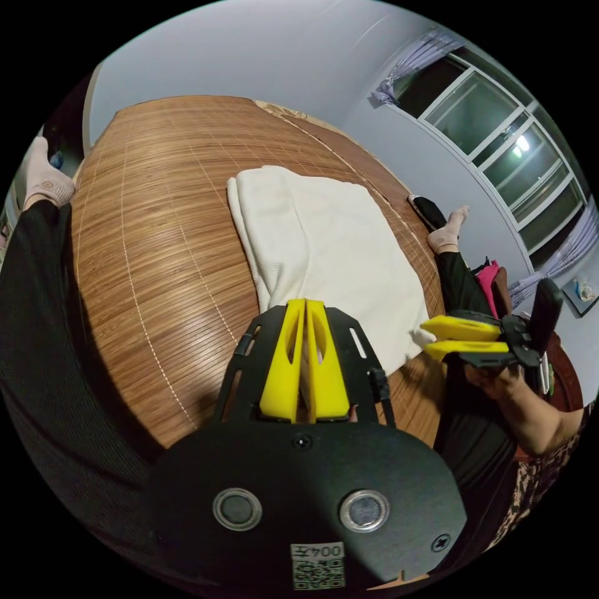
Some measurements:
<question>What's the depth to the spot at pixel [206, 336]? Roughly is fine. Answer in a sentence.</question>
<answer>By my estimate, the spot at pixel [206, 336] is 150 mm from the camera.</answer>
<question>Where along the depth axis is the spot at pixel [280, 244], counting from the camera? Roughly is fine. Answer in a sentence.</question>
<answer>In camera coordinates, the spot at pixel [280, 244] has a depth of 198 mm.</answer>
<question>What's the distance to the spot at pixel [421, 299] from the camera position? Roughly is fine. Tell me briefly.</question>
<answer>The depth of the spot at pixel [421, 299] is 305 mm.</answer>
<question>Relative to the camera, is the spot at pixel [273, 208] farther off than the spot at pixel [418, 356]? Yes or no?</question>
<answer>no</answer>
